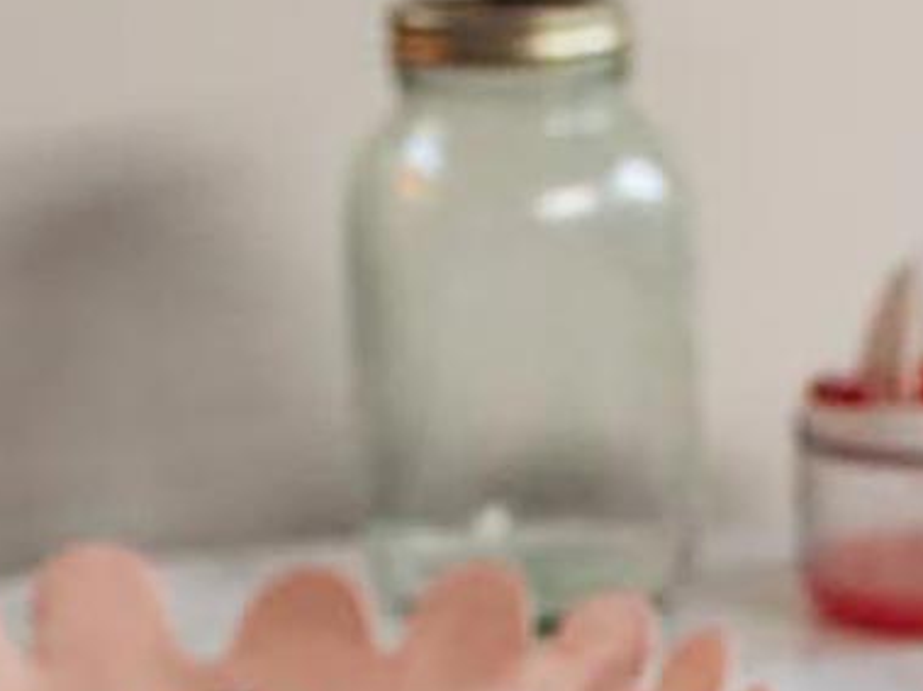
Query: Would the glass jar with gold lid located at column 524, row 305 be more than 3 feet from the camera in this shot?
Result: yes
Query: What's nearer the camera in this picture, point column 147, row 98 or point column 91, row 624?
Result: point column 91, row 624
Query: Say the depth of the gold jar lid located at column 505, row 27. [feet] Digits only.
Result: 4.9
